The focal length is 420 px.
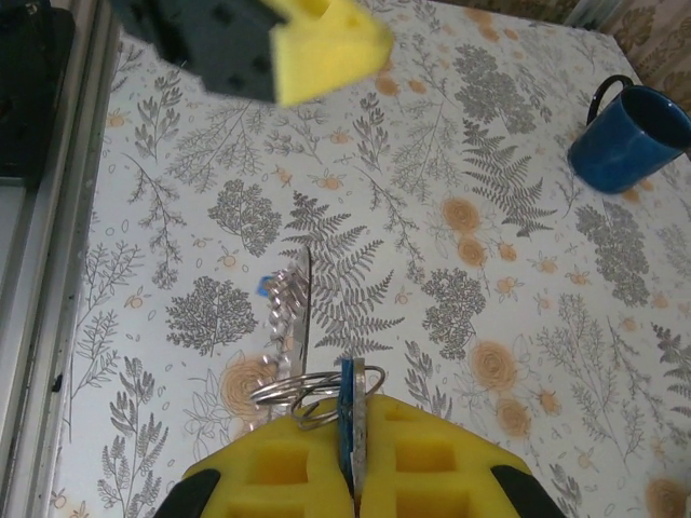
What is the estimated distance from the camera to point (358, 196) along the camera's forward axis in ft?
1.28

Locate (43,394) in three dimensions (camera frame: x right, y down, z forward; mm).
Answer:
(-189, 84, 259)

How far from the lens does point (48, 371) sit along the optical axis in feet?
0.87

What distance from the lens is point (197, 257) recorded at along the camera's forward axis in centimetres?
32.4

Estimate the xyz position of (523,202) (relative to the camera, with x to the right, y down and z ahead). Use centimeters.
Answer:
(18.4, -5.9, 44.3)

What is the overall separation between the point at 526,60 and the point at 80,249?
1.904ft

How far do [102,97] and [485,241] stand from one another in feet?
1.23

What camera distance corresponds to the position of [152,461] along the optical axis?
25.6cm

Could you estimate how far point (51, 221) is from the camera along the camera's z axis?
1.019 ft

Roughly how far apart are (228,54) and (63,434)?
0.25 m

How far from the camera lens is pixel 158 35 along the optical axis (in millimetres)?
145

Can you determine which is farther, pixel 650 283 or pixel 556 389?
pixel 650 283

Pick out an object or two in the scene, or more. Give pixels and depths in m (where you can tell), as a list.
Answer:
- short silvery chain [283, 297]
- key [348, 405]: 0.077 m

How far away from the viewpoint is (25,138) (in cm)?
32.4

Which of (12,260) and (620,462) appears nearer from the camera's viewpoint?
(12,260)

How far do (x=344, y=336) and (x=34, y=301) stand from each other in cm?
21.7

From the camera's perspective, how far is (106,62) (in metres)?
0.39
